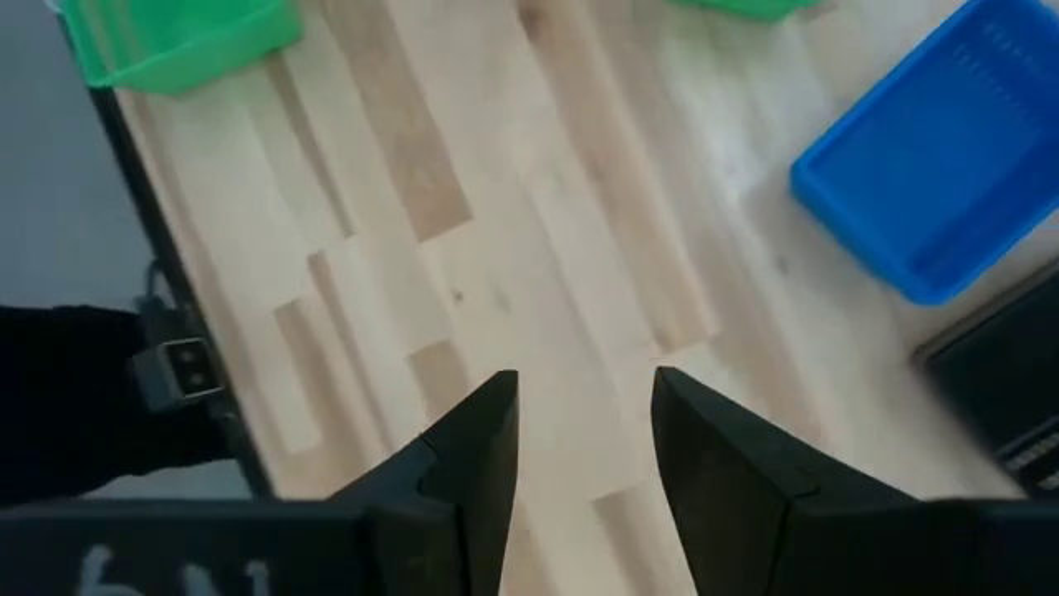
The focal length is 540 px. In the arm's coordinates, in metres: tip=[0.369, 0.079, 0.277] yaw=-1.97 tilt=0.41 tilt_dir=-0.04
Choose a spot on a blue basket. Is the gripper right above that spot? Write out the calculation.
Blue basket: pixel (924, 181)
Where the gripper would land: (605, 334)
Offset right in the image ≈ 0.209 m
Offset up in the image ≈ 0.104 m
Image right, in the arm's axes = (cos(yaw), sin(yaw)) = (cos(-1.97), sin(-1.97)) = (-0.389, -0.921)
Image up, in the arm's axes = (-sin(yaw), cos(yaw)) = (0.921, -0.389)
Move = offset right × image right + offset up × image up = 0.209 × (-0.389, -0.921) + 0.104 × (0.921, -0.389) = (0.014, -0.233) m
Target = tip + move = (0.369, 0.079) + (0.014, -0.233) = (0.383, -0.154) m
Distance to move = √(0.014² + (-0.233)²) = 0.233 m
Lined up (within 0.02 m)? 0.233 ≥ 0.02, so no
